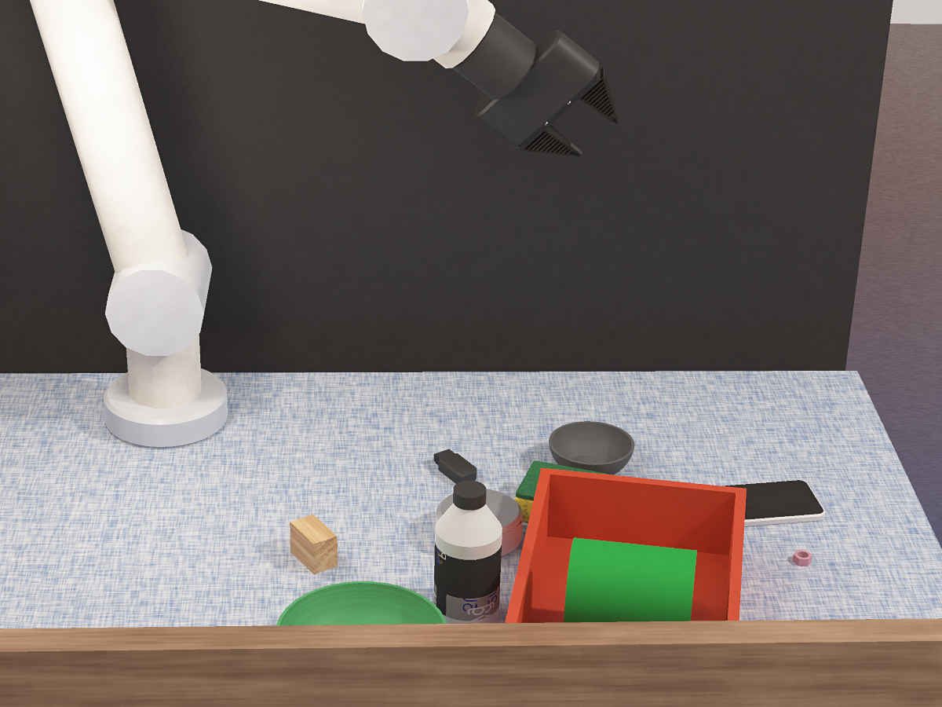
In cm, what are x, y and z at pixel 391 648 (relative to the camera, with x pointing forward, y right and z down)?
(102.3, -4.1, 15.2)

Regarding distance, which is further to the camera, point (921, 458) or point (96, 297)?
point (921, 458)

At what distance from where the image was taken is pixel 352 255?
228.5cm

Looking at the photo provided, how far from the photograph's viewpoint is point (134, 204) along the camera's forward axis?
6.537 ft

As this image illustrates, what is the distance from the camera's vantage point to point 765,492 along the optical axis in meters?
2.033

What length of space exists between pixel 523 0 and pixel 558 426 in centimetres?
46.6

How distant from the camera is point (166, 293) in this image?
6.630 feet

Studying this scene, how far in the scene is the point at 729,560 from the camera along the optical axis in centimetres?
188.9

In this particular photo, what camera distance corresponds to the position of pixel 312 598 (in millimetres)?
1796

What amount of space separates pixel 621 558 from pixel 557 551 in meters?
0.199

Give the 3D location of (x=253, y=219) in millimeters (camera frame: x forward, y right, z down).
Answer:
(2258, -248, -153)

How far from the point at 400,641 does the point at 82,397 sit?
1232 mm

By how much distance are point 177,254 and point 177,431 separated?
190 mm

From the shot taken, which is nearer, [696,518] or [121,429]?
[696,518]

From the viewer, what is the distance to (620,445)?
209.0 cm

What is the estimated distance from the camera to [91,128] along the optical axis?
1.953 meters

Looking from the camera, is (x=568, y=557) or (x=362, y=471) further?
(x=362, y=471)

